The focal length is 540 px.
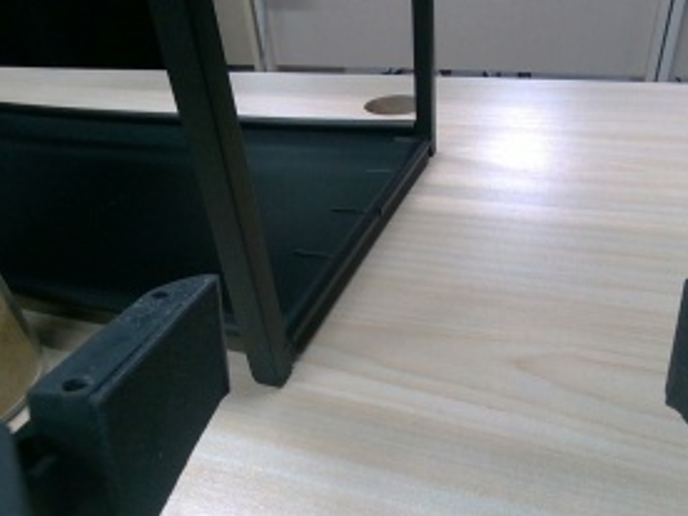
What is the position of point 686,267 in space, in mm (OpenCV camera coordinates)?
(111, 3, 165)

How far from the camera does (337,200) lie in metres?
0.200

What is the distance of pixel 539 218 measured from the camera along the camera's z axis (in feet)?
0.650

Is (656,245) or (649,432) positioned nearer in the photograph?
(649,432)

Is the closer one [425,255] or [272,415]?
[272,415]

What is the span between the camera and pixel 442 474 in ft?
0.371

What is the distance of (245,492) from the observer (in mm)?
114

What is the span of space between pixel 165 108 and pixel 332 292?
0.268m

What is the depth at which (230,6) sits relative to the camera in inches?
49.86

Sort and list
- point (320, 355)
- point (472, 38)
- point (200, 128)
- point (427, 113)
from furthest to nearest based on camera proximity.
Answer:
point (472, 38) > point (427, 113) > point (320, 355) > point (200, 128)

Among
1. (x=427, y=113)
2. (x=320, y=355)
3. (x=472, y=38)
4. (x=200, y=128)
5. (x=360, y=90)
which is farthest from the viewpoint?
(x=472, y=38)

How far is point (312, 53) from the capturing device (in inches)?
51.11

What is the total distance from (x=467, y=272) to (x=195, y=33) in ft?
0.364

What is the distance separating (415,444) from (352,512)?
0.020 m

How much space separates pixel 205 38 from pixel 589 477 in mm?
112

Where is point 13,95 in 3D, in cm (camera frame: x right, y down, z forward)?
(-24.4, -12.1, 42.9)

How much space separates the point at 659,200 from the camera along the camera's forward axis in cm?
20.2

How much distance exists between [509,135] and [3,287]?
8.68 inches

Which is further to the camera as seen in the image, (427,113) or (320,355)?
(427,113)

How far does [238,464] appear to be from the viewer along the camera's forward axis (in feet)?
0.394

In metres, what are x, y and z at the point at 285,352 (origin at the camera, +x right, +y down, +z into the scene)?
(-0.014, 0.024, 0.136)

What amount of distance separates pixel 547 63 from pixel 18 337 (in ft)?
4.094

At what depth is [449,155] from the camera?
9.93 inches
